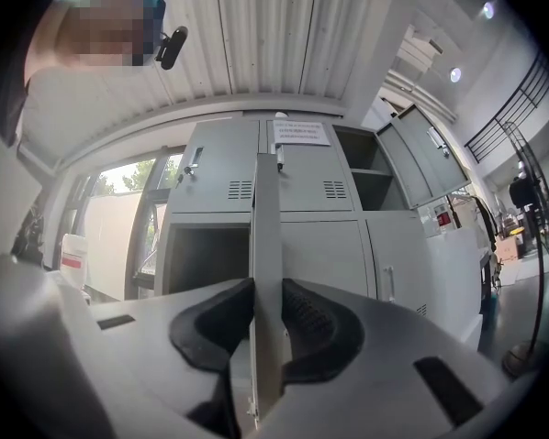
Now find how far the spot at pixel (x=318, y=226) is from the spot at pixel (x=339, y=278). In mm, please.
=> Roughly 148 millimeters.
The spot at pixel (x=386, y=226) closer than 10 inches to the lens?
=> No.
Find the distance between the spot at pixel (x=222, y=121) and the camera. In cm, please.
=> Roughly 50.3 centimeters.
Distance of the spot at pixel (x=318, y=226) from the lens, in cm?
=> Roughly 37.3 centimeters.
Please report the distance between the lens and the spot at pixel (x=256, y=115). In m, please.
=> Roughly 1.214 meters.
